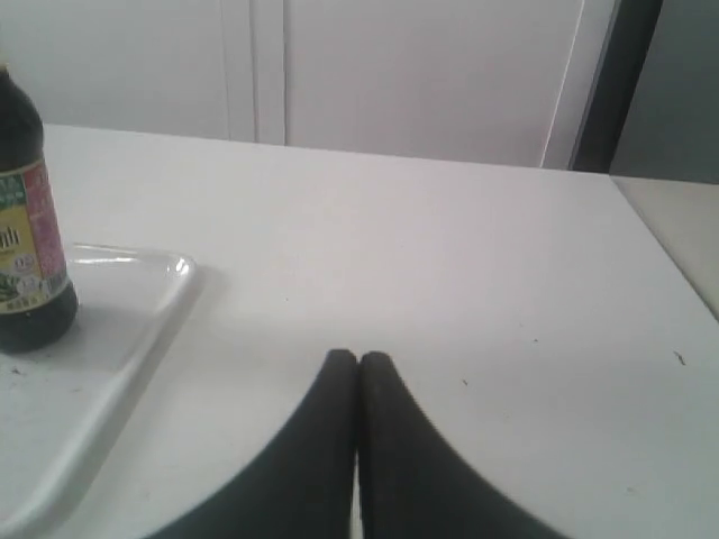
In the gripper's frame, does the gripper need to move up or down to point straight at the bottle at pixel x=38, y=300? down
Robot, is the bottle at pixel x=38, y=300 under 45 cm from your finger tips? Yes
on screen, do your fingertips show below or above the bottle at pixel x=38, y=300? Below
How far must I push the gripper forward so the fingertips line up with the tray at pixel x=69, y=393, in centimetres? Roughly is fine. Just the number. 19
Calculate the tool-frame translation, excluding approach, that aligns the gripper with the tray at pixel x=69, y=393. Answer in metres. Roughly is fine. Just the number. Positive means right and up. [-0.17, -0.13]
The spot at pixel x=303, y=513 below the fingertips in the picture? Yes
